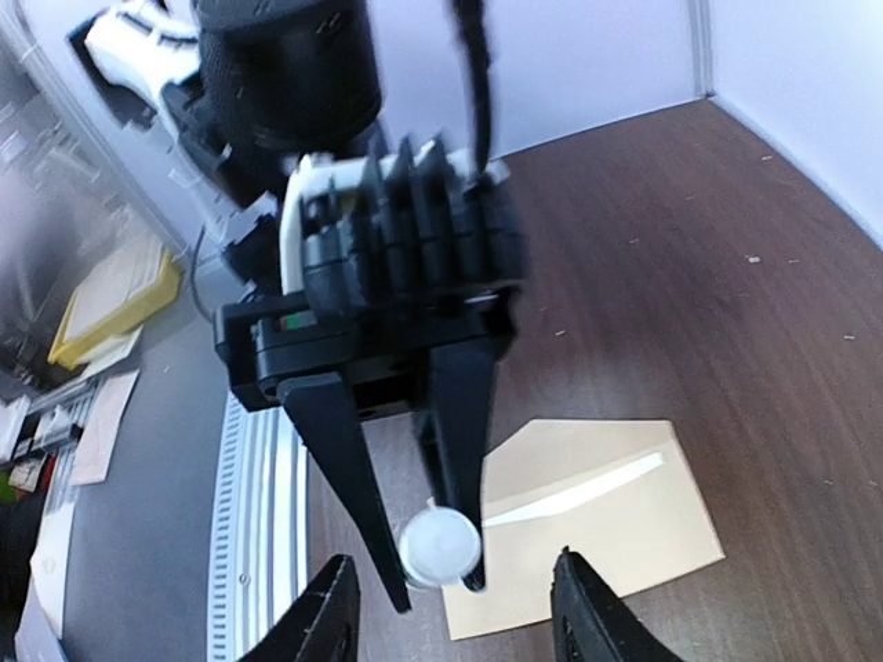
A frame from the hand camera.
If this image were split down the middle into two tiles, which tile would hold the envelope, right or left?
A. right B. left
A. right
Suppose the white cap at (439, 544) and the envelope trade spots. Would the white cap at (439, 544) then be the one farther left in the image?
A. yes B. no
B. no
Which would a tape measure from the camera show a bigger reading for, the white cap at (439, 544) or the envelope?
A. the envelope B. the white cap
A. the envelope
